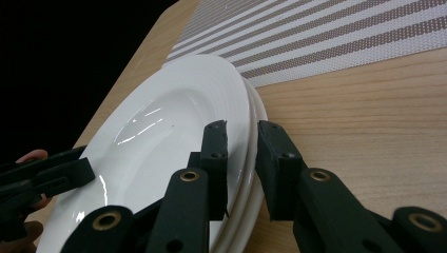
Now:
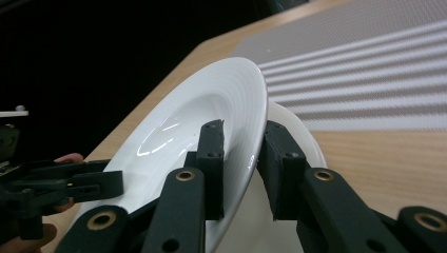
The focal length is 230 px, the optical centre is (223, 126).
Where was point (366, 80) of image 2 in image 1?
[317, 21]
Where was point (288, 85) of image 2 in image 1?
[245, 41]
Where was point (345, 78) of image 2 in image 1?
[297, 23]
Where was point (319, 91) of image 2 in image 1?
[274, 41]
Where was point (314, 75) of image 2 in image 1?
[269, 25]
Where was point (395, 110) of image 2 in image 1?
[343, 47]
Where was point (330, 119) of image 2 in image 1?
[283, 69]
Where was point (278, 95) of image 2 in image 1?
[236, 53]
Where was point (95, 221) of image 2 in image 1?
on the gripper
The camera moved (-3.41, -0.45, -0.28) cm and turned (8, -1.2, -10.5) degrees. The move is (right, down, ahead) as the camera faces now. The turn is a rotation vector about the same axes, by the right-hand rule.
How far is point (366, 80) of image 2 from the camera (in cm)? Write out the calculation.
Same point in image 1: (317, 21)
Lens distortion: small
Corrected for the turn = (317, 21) rotated by (-8, 1.2, 10.5) degrees = (332, 75)
Disparity in x = 332 - 366 = -34 px
Pixels from centre = 332 - 223 = 109 px
Depth = (focal length * move right - pixels from centre * move ahead) / disparity = (230 * (-3.41) - 109 * (-0.28)) / (-34) = (-784.3 - (-30.52)) / (-34) = -753.78 / (-34) = 22.2 cm
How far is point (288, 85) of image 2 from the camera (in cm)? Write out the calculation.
Same point in image 1: (245, 41)
Lens distortion: small
Corrected for the turn = (245, 41) rotated by (-8, 1.2, 10.5) degrees = (261, 81)
Disparity in x = 261 - 288 = -27 px
Pixels from centre = 261 - 223 = 38 px
Depth = (focal length * move right - pixels from centre * move ahead) / disparity = (230 * (-3.41) - 38 * (-0.28)) / (-27) = (-784.3 - (-10.64)) / (-27) = -773.66 / (-27) = 28.7 cm
